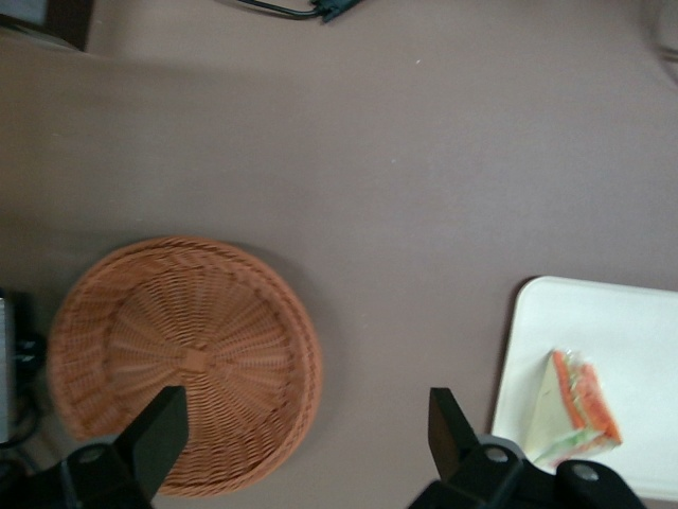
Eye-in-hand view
Is it more than 20 cm from the camera to the sandwich at x=577, y=408? Answer yes or no. Answer: yes
what depth is point x=25, y=152 at
[cm] Answer: 45.8
I want to know how far the cream tray at x=625, y=329 is from the camera. [cm] Answer: 50.2
Quick check: how far is the cream tray at x=625, y=329 from the sandwich at x=577, y=408 in cm? Answer: 14.1
Work out how far point x=655, y=238 is from point x=25, y=152. [cm] Answer: 73.7
need distance point x=314, y=145 to the round reddish-brown basket at x=185, y=355
[cm] Answer: 28.2
Give the depth of the round reddish-brown basket at x=185, y=355 relative to the camera. [cm] Answer: 47.4
What distance separates point x=314, y=145 from the camera in cm? Answer: 46.6
